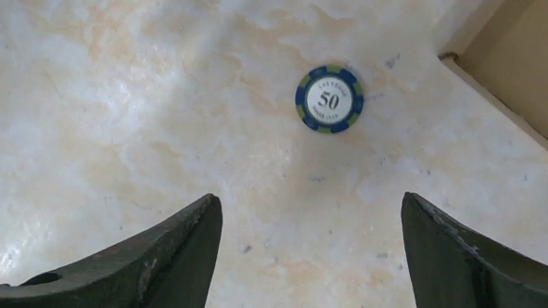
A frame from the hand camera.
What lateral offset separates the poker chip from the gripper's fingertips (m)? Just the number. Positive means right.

+0.008

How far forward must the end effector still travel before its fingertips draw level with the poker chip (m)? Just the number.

0.092

